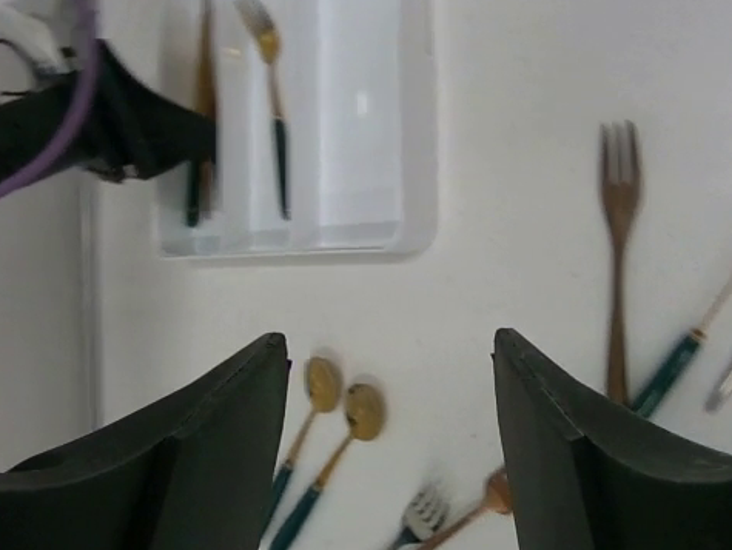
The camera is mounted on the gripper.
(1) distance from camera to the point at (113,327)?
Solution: 66.9 cm.
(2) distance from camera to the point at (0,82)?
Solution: 76.2 cm.
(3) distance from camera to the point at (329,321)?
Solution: 47.6 cm.
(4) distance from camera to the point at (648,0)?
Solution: 32.6 cm.
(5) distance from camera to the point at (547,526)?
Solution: 8.8 cm.
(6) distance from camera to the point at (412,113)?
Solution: 39.4 cm.
